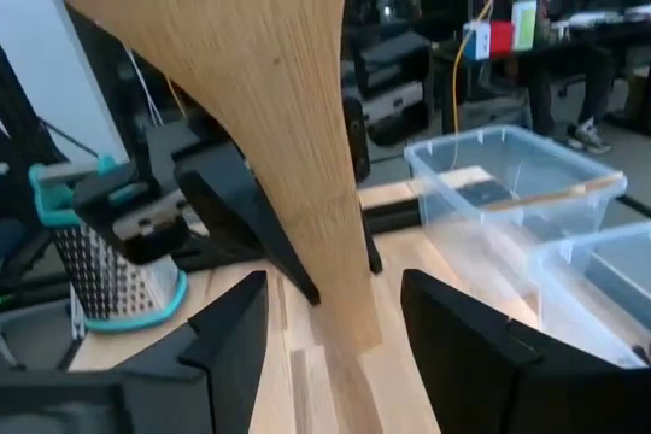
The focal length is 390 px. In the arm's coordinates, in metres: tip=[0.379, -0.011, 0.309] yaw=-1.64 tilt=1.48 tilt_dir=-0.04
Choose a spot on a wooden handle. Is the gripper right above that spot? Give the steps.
Wooden handle: at (246, 52)
Spot straight below the gripper: (342, 284)
Offset right in the picture: about -0.008 m
Offset up in the picture: about -0.009 m, after correcting for the viewing angle (in raw pixels, the point is above the landing spot)
Picture right, in the arm's axes = (cos(yaw), sin(yaw)) = (cos(-1.64), sin(-1.64)) = (-0.069, -0.998)
Picture up, in the arm's axes = (-sin(yaw), cos(yaw)) = (0.998, -0.069)
Move = offset right * picture right + offset up * picture up = -0.008 * (-0.069, -0.998) + (-0.009) * (0.998, -0.069) = (-0.008, 0.009) m
Target = tip + move = (0.379, -0.011) + (-0.008, 0.009) = (0.371, -0.002) m
Distance to move = sqrt((-0.008)^2 + 0.009^2) = 0.012 m
Lined up (within 0.02 m)? 0.012 < 0.02, so yes
